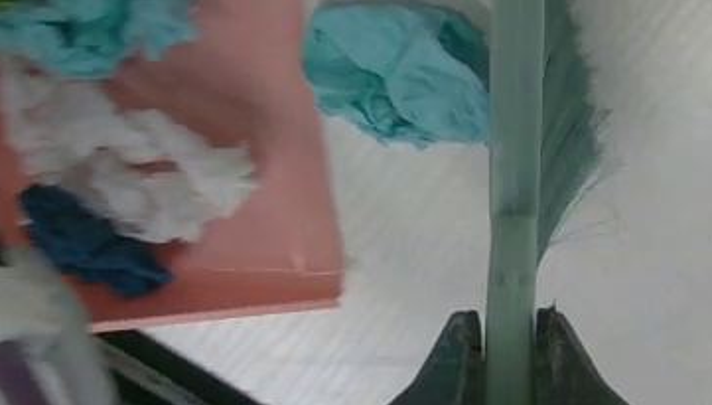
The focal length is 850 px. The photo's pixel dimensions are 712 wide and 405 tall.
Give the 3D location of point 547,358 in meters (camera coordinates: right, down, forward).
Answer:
(0.025, 0.020, 0.109)

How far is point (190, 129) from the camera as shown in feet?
0.96

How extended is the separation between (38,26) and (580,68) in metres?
0.16

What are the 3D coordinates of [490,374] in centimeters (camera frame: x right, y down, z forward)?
(1.7, 2.2, 10.6)

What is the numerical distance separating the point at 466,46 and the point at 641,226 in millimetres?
84

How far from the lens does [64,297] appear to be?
187 mm

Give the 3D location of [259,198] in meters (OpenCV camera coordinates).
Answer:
(-0.032, -0.002, 0.299)

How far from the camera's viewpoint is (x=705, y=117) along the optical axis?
0.25m

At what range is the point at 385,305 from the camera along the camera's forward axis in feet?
1.00

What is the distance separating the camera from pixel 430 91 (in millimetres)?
252

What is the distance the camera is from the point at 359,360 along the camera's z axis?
1.043 ft

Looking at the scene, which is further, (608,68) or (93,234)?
(93,234)

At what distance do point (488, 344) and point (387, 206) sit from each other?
173 mm

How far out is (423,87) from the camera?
0.25 m

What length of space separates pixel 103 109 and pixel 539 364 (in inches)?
8.71

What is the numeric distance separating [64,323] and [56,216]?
0.12 metres

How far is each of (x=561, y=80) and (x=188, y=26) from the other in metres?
0.12

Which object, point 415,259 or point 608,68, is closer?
point 608,68

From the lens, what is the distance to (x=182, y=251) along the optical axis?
313 mm

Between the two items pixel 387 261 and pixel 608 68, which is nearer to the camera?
pixel 608 68

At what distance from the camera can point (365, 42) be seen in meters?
0.26
